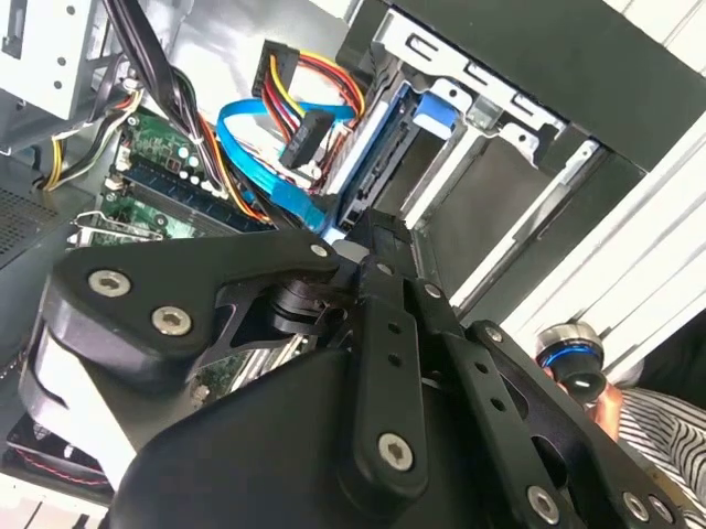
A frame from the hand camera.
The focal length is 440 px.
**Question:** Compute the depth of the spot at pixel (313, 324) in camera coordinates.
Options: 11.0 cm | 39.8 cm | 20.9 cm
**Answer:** 11.0 cm

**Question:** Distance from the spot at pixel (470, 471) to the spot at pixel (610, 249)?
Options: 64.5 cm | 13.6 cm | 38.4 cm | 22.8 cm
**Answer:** 38.4 cm

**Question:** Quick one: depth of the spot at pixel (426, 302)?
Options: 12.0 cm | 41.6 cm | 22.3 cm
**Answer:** 12.0 cm

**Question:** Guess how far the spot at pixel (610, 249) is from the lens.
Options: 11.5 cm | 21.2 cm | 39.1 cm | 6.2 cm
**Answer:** 39.1 cm

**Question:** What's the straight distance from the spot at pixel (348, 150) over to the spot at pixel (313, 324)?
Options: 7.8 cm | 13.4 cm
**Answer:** 13.4 cm

